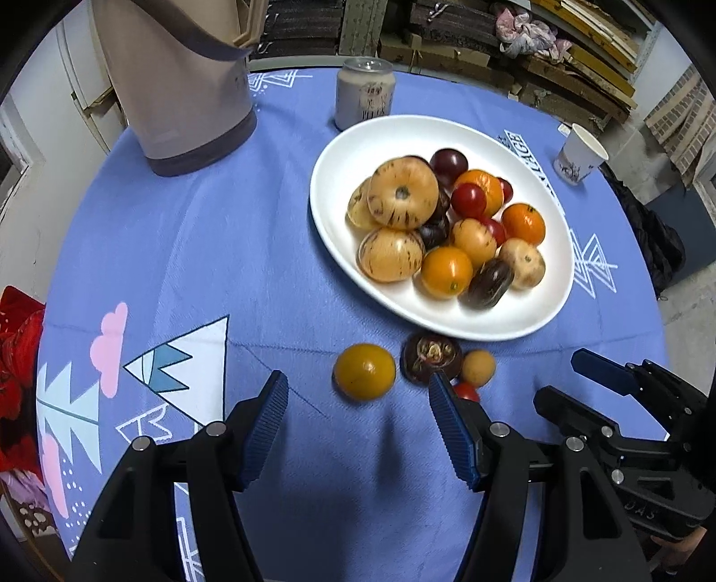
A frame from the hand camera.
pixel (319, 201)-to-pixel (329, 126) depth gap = 83mm
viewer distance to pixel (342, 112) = 253mm
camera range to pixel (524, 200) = 252mm
